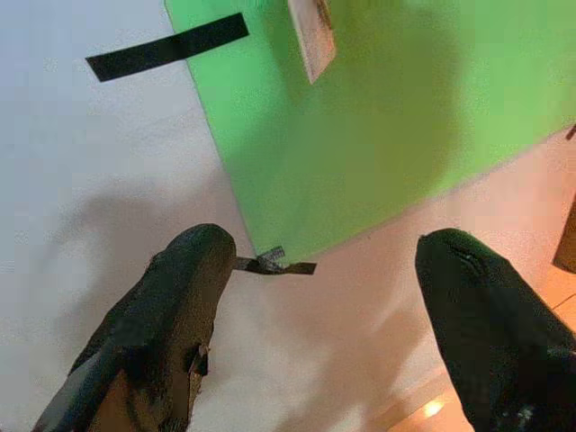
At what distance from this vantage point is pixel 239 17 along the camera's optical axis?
0.273 metres

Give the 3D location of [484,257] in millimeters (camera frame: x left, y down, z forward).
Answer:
(-41, 9, 77)

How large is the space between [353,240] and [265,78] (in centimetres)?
22.3

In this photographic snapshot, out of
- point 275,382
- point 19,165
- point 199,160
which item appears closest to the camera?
point 19,165

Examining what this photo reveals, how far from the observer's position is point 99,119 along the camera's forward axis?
266mm

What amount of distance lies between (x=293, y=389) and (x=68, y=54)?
50.3cm

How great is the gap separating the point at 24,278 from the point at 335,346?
1.308 feet

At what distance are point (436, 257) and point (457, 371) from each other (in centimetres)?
2.6

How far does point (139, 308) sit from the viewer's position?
64mm

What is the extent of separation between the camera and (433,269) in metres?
0.091

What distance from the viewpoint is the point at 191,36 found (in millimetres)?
265

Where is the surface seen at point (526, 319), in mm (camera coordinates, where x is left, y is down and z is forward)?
(-40, 18, 63)

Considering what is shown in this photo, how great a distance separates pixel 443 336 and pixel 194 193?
278 millimetres

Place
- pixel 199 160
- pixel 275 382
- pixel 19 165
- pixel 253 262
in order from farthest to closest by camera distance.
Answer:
1. pixel 275 382
2. pixel 253 262
3. pixel 199 160
4. pixel 19 165

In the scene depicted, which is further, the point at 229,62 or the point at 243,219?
the point at 243,219

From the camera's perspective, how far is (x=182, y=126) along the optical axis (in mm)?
295

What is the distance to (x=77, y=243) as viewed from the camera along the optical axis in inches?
11.94

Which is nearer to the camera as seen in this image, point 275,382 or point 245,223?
point 245,223

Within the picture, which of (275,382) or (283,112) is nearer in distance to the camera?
(283,112)

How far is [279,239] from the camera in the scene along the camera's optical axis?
1.287 feet

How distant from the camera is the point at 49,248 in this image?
0.296m

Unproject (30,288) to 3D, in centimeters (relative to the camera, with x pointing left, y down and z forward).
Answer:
(21.8, 6.1, 30.5)

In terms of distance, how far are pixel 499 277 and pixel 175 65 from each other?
0.875 ft
